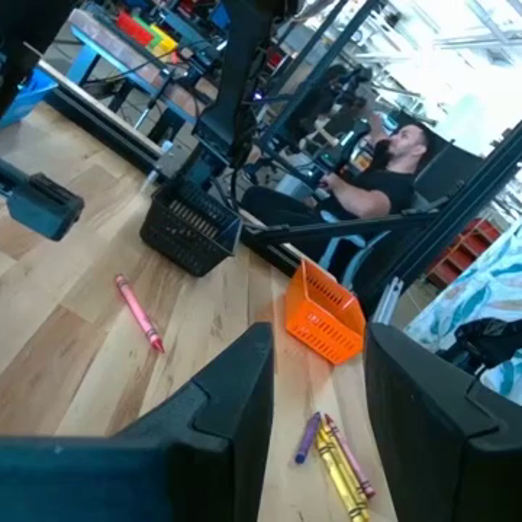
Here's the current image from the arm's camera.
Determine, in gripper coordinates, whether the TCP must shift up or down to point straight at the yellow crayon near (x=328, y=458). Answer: Down.
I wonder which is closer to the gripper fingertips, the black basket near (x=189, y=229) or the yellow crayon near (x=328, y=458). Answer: The yellow crayon.
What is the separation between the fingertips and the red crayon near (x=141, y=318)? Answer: Approximately 13.3 inches.
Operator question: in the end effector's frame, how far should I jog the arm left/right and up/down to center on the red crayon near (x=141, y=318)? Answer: Left 5.4 inches and down 5.2 inches.
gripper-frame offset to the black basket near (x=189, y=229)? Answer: Left 4.6 inches, down 3.5 inches and forward 16.2 inches.
